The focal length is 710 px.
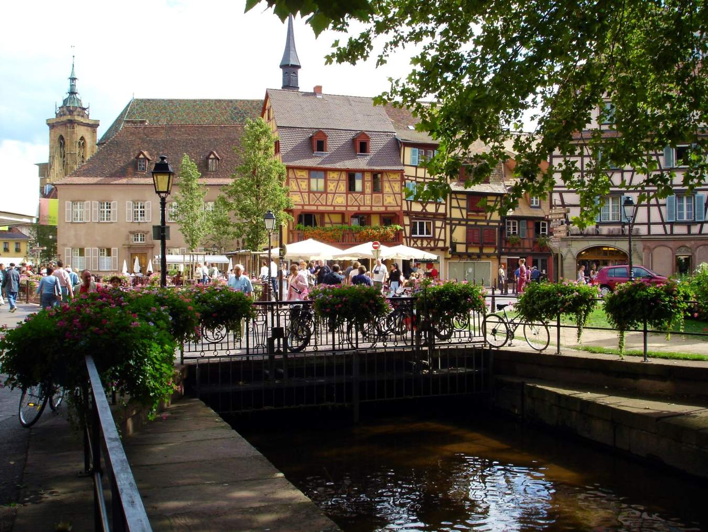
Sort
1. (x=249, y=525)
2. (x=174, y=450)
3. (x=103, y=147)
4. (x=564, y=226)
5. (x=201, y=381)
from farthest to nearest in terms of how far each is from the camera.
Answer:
(x=103, y=147), (x=564, y=226), (x=201, y=381), (x=174, y=450), (x=249, y=525)

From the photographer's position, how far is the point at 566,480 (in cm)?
902

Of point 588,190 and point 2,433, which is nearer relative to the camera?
point 2,433

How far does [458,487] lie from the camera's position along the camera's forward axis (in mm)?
8711

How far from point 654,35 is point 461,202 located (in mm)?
39448

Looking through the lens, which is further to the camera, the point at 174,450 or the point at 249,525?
the point at 174,450

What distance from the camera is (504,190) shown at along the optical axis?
165 feet

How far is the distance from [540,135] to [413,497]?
19.1 ft

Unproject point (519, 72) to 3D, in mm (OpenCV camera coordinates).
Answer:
(2181, -2536, 9289)

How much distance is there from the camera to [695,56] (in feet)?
32.5

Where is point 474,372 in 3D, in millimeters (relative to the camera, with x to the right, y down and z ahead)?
(2283, 2001, 13352)

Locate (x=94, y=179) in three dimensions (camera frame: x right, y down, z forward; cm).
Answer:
(-1881, -624, 5128)

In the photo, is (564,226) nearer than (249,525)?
No

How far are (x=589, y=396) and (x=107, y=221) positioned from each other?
45836mm

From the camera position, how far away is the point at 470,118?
31.1ft

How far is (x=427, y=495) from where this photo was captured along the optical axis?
8398 millimetres

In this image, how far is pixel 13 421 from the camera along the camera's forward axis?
26.3 feet

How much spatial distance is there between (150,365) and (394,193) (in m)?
41.5

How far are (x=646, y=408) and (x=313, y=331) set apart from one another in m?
5.92

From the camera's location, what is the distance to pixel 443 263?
4853 centimetres

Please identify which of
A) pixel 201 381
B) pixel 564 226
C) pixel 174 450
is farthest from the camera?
pixel 564 226

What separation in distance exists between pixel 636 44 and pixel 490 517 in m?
7.09

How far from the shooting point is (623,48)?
406 inches
